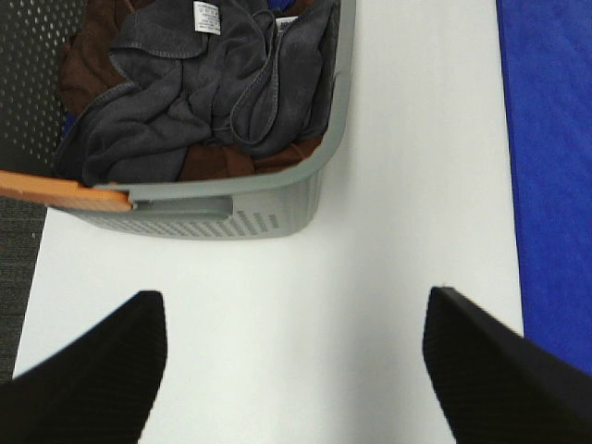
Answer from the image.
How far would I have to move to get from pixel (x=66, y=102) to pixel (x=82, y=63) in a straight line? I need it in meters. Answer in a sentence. That's roughly 0.040m.
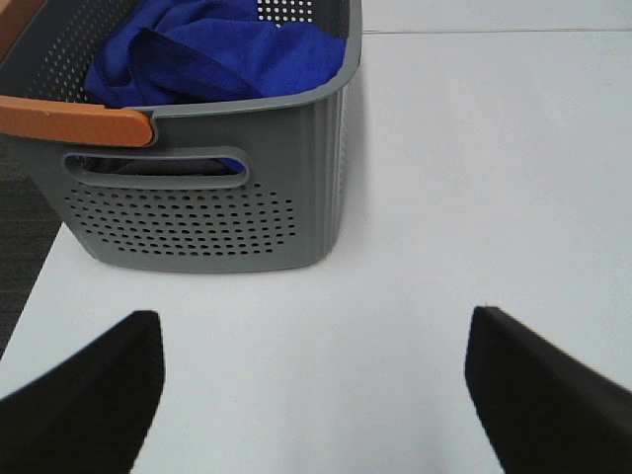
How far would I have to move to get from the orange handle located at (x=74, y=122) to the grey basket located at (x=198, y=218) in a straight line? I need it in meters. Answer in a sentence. That's roughly 0.110m.
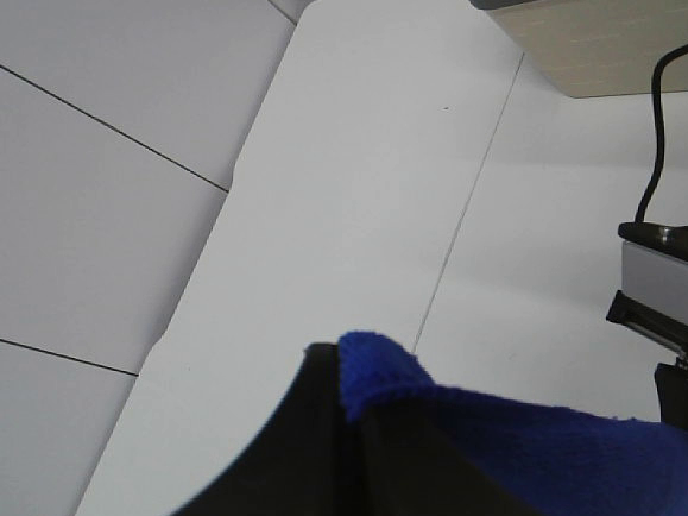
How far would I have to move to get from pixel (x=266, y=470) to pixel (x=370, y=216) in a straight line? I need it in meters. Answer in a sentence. That's roughly 0.806m.
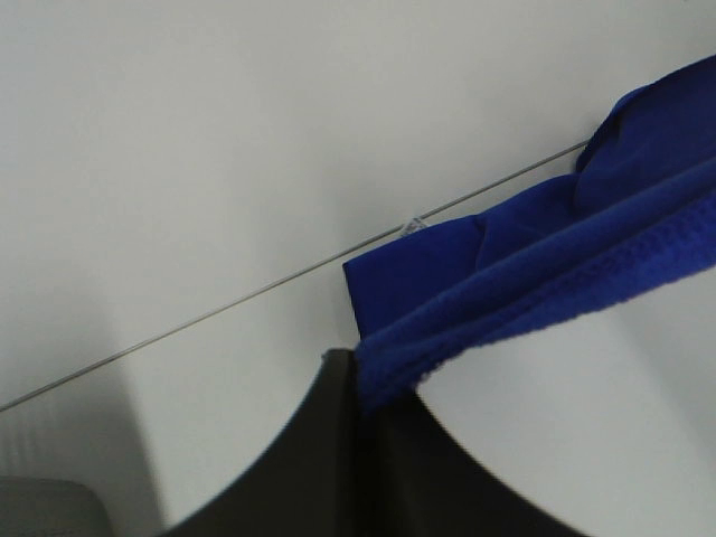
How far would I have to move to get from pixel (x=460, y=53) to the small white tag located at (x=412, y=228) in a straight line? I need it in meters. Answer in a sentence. That's roughly 0.194m.
